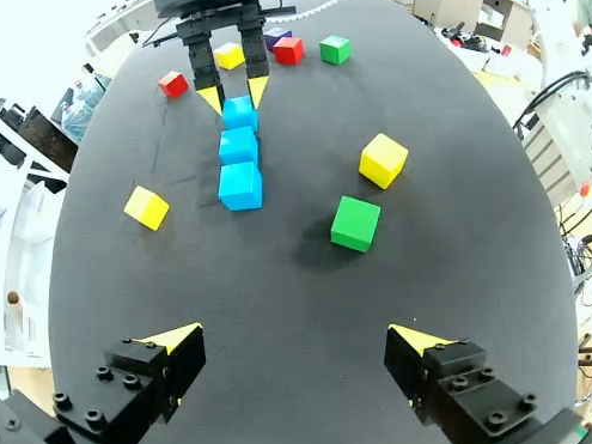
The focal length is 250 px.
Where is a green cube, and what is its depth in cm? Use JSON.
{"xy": [355, 222], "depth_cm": 17.6}
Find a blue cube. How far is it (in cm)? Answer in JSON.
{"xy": [240, 186], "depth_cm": 19.8}
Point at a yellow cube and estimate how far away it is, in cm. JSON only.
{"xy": [382, 162], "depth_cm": 18.7}
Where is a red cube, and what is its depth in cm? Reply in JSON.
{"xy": [288, 50], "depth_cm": 26.7}
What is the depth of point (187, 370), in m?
0.09
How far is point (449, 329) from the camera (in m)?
0.17
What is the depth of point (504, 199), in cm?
19.1
